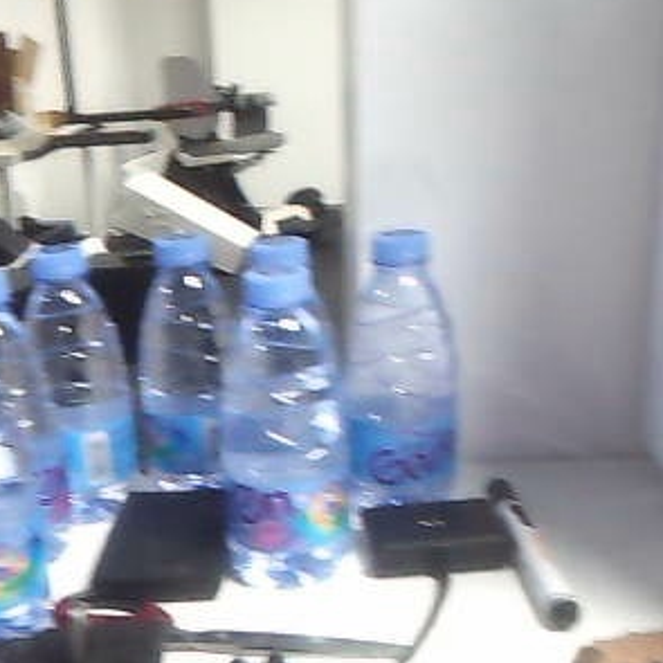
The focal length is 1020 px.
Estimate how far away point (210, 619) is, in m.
0.520
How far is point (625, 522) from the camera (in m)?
0.568
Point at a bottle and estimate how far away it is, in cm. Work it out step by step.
Position in the image: (286, 455)
Opposite edges: (275, 271), (290, 585)
Apparent size = √((290 − 275)² + (585 − 271)²) = 314 px
Actual size ≈ 16.6 cm
Distance = focal length × actual size ÷ apparent size = 1020 × 16.6 ÷ 314 = 53.9 cm
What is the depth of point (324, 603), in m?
0.523
